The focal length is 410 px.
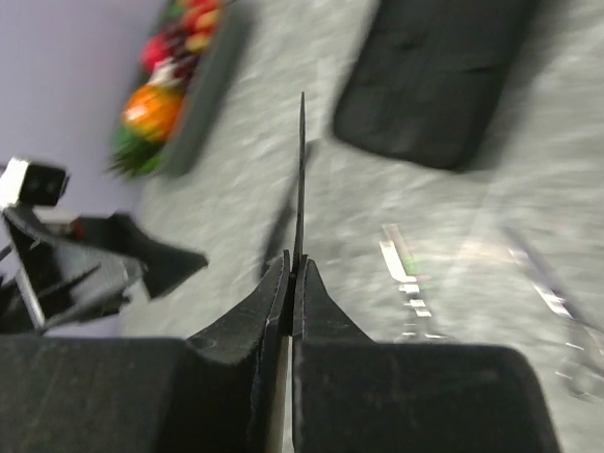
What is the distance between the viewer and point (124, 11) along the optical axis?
0.85 m

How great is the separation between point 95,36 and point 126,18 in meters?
0.09

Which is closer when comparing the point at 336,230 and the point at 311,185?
the point at 336,230

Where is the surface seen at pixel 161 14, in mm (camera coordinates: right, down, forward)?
(-284, -430, 816)

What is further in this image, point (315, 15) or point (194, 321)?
point (194, 321)

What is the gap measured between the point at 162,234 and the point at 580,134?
66.3 cm

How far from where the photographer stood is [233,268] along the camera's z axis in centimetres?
61.0

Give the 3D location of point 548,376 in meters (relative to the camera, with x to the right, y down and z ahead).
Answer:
(0.198, 0.121, 0.323)

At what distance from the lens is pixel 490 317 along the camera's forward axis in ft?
1.18

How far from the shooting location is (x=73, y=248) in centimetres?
31.2

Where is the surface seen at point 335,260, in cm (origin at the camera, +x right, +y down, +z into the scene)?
(4.0, 4.0, 48.6)

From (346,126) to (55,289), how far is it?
0.35 m

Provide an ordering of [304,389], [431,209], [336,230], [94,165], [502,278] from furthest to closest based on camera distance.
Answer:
1. [94,165]
2. [336,230]
3. [431,209]
4. [502,278]
5. [304,389]

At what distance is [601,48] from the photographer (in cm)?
33.5

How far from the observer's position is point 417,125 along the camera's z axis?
430 mm

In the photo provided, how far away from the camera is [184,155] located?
2.324 ft

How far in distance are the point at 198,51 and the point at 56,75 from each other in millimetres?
312

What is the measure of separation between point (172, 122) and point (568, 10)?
584 millimetres

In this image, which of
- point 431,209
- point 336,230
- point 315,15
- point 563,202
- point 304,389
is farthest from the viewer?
point 315,15

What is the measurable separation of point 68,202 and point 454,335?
2.416ft

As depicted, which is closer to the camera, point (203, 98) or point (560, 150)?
point (560, 150)

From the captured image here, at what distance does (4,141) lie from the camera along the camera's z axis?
71.7cm

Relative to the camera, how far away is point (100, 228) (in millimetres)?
403
